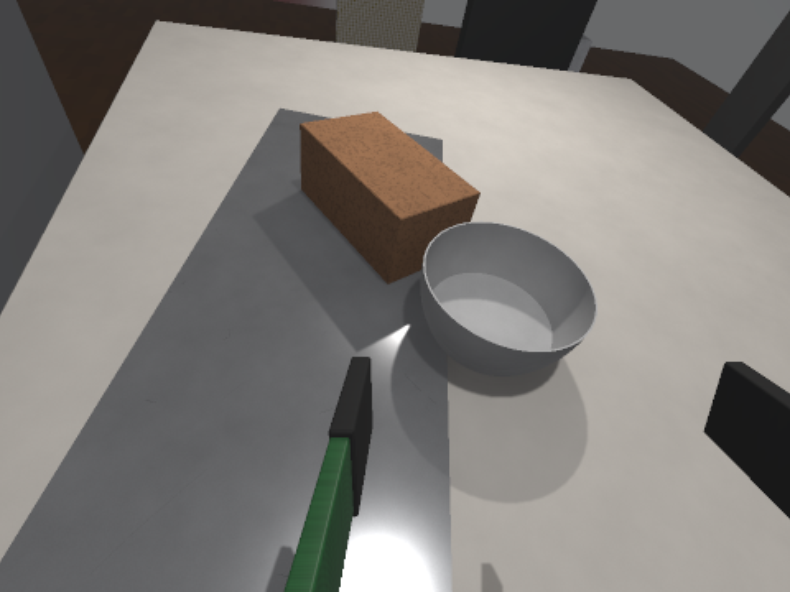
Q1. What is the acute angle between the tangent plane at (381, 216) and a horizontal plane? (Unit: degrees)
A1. 89

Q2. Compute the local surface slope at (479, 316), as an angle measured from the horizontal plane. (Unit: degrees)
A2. 0

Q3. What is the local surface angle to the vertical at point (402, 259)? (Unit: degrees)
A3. 0

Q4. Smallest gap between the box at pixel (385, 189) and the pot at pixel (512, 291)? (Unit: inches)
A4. 0.4

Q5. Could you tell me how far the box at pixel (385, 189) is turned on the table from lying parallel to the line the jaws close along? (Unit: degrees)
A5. 51

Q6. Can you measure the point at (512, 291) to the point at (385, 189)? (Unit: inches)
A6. 5.4

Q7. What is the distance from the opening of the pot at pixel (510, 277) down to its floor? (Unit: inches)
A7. 1.8

